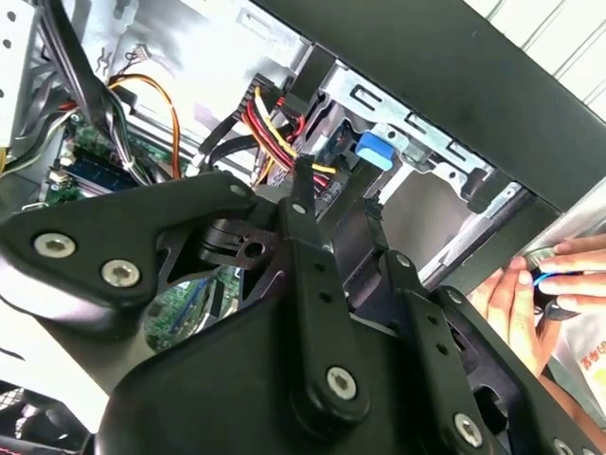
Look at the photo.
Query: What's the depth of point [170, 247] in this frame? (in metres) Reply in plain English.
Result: Maybe 0.088 m.
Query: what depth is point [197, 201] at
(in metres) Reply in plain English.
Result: Maybe 0.095 m.
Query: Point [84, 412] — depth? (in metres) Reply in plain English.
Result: Its depth is about 0.064 m.
